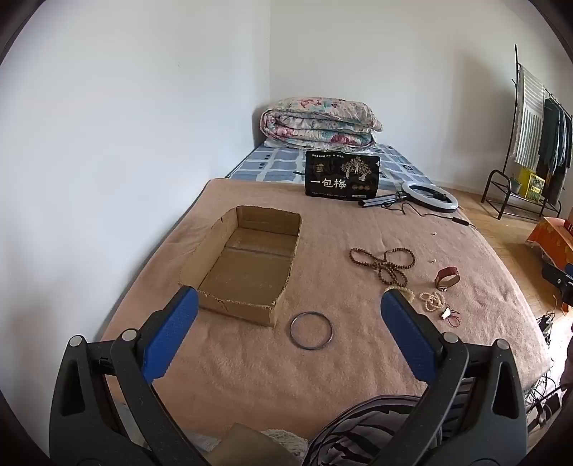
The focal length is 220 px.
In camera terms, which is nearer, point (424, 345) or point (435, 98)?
point (424, 345)

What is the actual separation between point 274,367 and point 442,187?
2.218 m

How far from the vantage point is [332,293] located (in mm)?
385

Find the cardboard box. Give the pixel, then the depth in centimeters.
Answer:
(247, 265), 43.8 centimeters

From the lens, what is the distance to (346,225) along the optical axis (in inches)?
22.57

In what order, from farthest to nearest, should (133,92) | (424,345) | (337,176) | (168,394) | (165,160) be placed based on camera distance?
1. (337,176)
2. (165,160)
3. (133,92)
4. (168,394)
5. (424,345)

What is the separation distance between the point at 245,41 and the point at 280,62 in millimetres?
649

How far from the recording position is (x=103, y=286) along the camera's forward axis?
0.307 m

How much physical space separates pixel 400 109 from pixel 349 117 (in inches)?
29.25

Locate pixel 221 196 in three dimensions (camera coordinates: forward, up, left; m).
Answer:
(0.694, 0.096, 0.214)

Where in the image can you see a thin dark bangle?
(311,330)

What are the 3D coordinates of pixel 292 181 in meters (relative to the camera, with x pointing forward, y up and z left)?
(0.824, 0.167, -0.018)

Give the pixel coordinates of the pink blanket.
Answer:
(251, 366)

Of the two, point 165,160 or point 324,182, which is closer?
point 165,160

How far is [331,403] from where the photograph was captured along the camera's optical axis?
219mm

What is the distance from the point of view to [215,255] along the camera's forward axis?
444 millimetres

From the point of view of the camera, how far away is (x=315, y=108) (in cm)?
114.9

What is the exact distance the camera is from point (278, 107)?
1.157 metres

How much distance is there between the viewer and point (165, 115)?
0.452m

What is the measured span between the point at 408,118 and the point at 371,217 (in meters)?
1.471
